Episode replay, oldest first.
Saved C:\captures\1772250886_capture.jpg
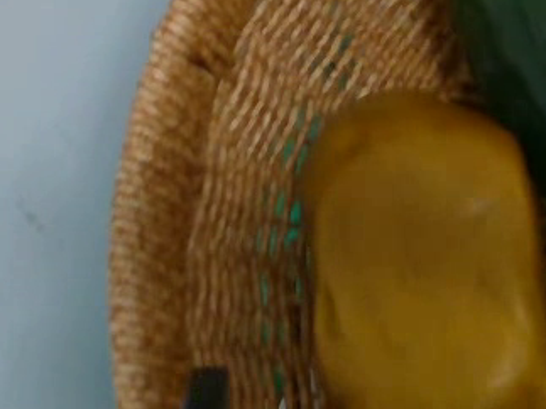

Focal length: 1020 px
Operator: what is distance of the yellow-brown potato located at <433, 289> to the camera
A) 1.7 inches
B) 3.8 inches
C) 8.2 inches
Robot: C
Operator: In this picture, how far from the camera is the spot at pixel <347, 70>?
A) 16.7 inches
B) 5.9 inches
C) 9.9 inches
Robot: C
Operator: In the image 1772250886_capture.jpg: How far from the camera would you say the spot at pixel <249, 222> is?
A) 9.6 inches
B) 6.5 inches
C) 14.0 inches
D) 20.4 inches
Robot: A
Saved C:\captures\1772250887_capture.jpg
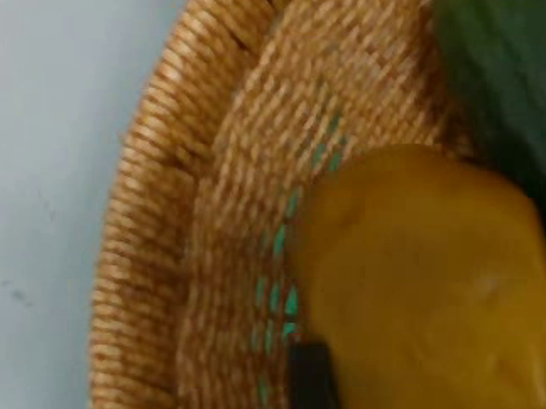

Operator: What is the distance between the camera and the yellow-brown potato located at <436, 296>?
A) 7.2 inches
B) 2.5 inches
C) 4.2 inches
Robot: A
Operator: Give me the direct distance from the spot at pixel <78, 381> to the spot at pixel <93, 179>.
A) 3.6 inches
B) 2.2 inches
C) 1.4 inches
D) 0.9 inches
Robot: B
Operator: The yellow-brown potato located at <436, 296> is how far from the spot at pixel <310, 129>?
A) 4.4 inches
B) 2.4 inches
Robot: B
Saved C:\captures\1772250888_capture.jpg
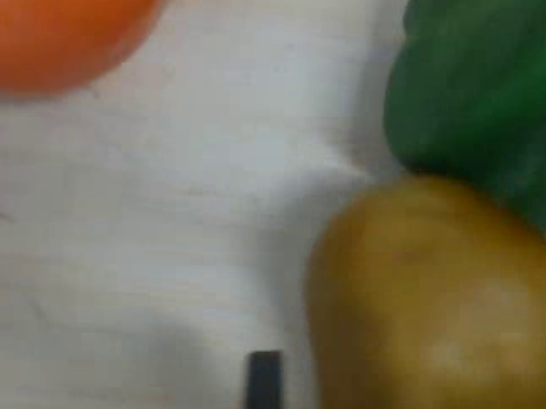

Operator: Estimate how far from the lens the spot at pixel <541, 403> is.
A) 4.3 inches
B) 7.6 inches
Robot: B
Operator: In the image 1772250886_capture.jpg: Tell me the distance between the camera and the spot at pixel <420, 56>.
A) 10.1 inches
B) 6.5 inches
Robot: A
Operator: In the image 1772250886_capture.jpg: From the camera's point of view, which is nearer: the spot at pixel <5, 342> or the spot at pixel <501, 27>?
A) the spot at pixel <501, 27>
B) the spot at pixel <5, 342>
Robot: A
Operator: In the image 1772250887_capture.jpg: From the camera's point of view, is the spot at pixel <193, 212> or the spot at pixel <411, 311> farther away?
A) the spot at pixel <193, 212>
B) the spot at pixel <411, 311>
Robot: A
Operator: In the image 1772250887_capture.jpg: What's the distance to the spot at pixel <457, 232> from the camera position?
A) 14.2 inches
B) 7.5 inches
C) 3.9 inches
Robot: B
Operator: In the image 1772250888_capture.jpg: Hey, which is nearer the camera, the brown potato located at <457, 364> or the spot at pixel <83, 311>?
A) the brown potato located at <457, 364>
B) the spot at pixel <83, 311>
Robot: A
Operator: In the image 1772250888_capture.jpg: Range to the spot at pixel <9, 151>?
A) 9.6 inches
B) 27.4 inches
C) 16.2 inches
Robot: A
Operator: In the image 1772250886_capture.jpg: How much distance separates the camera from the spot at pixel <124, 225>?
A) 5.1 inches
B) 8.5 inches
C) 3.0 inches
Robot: B
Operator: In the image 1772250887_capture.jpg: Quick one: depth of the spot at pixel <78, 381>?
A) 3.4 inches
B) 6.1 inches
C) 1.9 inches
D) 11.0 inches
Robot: D
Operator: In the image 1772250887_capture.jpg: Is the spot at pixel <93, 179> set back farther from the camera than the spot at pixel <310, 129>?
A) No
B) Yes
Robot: B
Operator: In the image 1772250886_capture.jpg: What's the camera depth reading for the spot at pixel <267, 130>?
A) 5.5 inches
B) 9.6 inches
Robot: B
